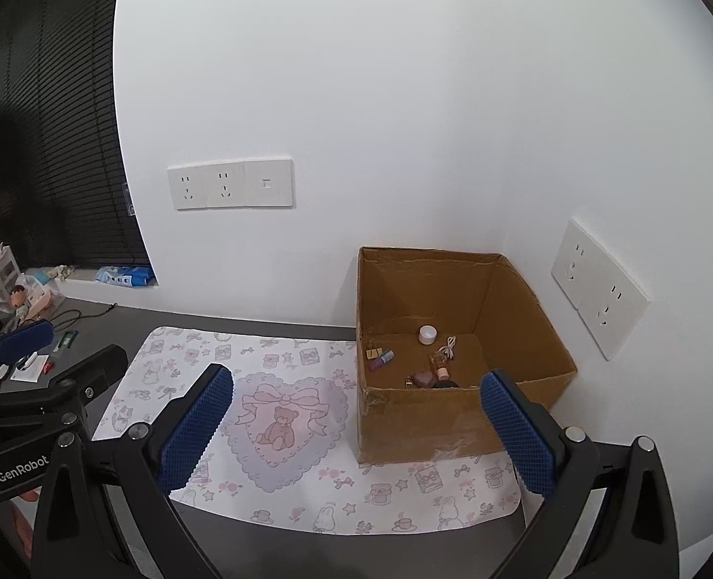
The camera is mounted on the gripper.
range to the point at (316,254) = 22 inches
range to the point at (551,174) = 14 inches
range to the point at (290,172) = 19 inches
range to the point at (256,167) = 18 inches
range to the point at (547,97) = 12 inches
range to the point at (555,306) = 14 inches
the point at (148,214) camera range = 21 inches
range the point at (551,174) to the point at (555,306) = 8 inches
